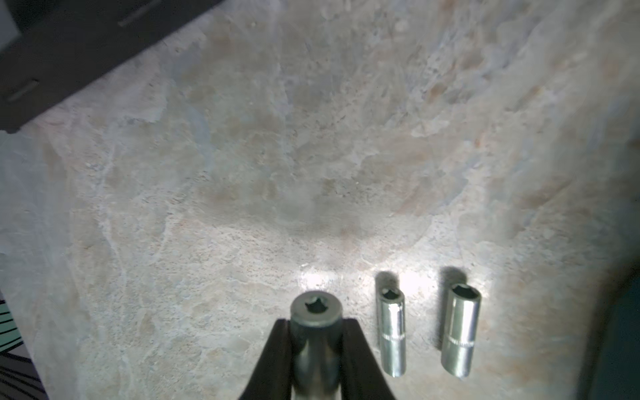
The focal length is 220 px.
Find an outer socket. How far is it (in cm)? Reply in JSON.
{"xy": [316, 307], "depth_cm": 7.8}
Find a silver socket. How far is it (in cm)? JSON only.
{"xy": [463, 300], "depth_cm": 11.5}
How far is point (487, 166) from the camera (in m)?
0.109
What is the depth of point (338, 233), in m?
0.130
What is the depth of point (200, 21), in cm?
11.4
